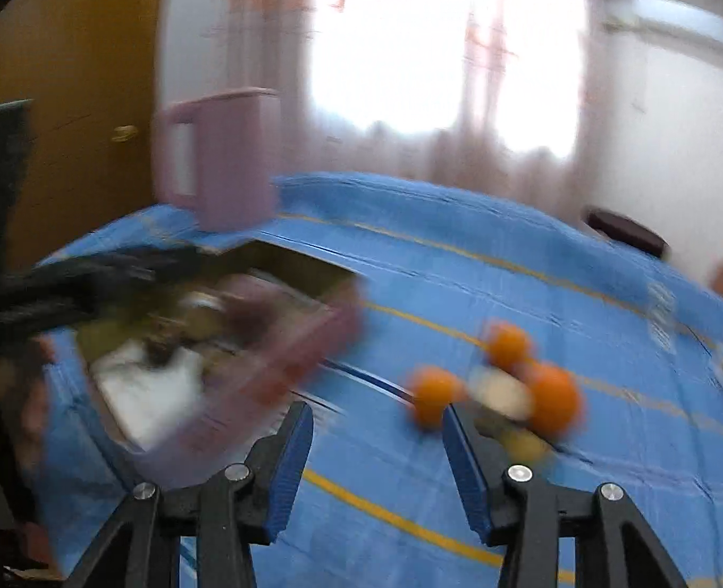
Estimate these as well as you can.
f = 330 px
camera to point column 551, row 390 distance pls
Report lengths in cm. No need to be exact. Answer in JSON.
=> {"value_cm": 16}
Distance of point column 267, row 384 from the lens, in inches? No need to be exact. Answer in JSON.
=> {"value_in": 7}
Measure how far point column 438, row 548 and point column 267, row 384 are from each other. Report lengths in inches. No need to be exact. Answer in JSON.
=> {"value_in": 5}
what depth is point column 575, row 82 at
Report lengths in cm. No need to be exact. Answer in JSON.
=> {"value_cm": 143}
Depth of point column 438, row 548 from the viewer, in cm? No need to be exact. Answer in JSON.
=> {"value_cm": 12}
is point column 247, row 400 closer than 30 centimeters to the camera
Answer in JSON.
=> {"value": true}
